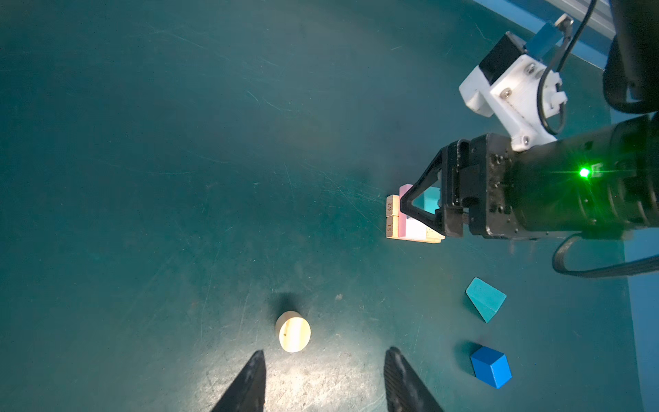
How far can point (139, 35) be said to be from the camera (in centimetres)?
22.4

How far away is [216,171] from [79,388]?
20.1cm

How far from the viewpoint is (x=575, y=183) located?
0.12m

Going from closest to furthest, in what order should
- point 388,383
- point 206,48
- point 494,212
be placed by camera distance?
point 388,383, point 494,212, point 206,48

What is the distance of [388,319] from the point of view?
0.28m

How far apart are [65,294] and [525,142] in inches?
14.15

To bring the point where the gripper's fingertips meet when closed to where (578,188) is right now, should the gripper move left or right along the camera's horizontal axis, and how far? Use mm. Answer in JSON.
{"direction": "right", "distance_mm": 136}

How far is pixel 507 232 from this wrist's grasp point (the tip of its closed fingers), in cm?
14.0

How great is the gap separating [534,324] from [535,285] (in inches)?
2.25

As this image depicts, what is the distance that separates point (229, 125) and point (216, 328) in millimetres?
192

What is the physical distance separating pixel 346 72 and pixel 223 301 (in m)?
0.29

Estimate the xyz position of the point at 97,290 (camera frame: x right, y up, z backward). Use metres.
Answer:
(-0.195, -0.053, -0.195)

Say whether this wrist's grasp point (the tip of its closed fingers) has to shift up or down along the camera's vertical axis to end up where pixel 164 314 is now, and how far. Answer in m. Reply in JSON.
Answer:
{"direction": "down", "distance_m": 0.026}

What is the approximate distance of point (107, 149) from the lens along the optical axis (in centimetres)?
20.7

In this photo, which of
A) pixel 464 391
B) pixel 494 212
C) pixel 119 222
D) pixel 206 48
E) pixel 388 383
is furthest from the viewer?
pixel 464 391

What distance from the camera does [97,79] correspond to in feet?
0.69

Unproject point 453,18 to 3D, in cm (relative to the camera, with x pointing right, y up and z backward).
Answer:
(20.4, 30.6, -36.8)

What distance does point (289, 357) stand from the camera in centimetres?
24.0

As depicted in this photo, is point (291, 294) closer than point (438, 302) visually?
Yes

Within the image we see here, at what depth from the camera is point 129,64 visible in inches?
8.64

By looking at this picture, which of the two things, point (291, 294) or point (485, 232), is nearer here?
point (485, 232)

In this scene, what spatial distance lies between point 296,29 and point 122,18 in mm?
172

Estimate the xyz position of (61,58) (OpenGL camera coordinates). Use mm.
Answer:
(-232, 137, -203)

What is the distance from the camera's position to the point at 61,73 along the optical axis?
0.663 feet

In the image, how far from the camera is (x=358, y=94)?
0.978ft

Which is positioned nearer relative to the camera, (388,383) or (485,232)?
(388,383)

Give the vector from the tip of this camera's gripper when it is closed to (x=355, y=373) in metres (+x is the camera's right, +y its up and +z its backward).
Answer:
(0.035, -0.107, -0.168)
